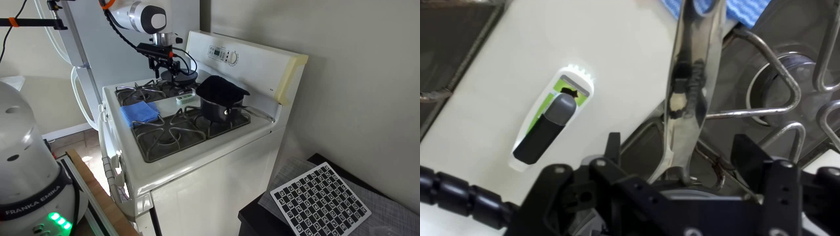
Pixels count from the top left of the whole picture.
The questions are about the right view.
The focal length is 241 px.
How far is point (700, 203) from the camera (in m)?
0.094
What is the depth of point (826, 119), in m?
0.271
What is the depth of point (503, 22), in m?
0.214
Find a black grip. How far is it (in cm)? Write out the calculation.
Pixel: (544, 131)
Edge pixels: (528, 133), (547, 147)
Size in pixels = √((547 - 528)² + (147 - 133)²) = 24 px
Real size ≈ 2.0 cm
Depth = focal length × real size / size in pixels = 241 × 2.0 / 24 = 20.1 cm
